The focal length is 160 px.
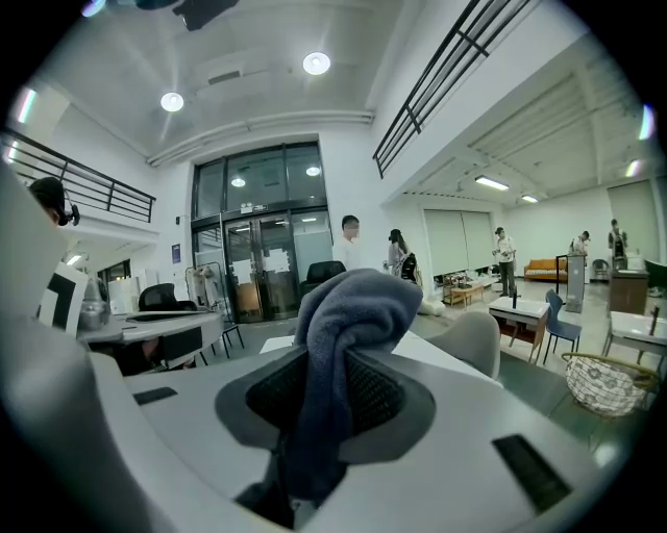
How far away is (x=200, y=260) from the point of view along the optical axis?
3250mm

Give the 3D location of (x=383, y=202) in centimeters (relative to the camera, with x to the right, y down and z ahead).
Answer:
(118.6, -147.4, 323.3)

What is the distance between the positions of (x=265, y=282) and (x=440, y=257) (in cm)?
436.5

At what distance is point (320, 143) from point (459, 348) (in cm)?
444.9

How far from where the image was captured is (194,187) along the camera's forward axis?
3.176 metres

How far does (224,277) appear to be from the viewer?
3.239 metres

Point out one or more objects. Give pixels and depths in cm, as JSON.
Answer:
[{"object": "cloth", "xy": [345, 312], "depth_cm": 9.6}]

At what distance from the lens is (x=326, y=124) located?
3216mm

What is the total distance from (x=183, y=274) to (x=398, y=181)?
491.3 centimetres

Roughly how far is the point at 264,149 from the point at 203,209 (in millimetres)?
2238

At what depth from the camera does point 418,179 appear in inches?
90.04

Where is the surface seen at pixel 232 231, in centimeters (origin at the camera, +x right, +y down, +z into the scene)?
(-227.3, -88.9, 334.6)

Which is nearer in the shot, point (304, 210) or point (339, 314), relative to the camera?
point (339, 314)

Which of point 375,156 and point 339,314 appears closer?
point 339,314

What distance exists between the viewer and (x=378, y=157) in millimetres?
3170

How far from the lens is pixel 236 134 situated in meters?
2.899

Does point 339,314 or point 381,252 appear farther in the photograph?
point 381,252

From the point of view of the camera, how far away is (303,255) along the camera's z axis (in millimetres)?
3546
